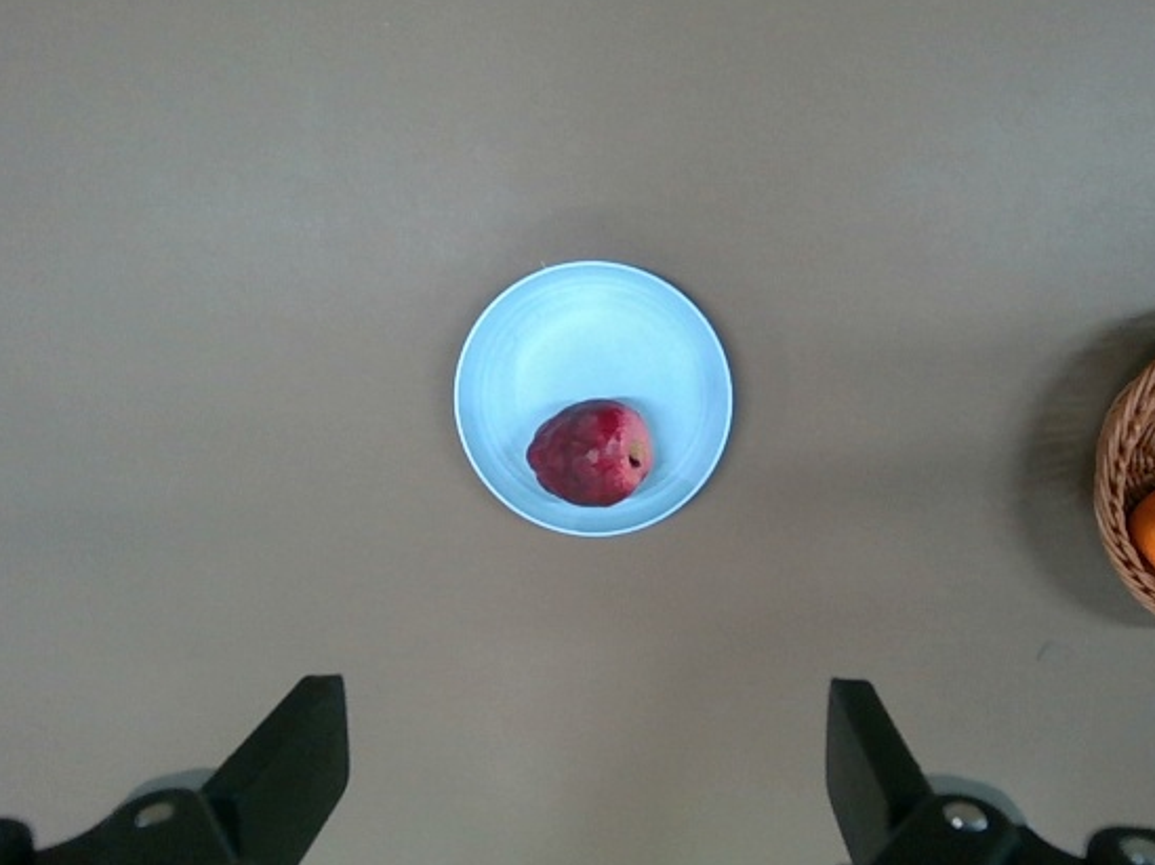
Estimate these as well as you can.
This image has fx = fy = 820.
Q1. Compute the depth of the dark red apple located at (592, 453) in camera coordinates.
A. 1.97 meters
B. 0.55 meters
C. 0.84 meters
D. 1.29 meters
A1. B.

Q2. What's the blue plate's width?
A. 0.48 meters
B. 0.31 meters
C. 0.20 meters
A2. C.

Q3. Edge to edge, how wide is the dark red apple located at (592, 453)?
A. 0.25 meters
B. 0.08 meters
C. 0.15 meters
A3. B.

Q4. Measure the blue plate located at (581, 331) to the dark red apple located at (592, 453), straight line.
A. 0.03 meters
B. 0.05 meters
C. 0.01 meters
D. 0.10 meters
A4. D.

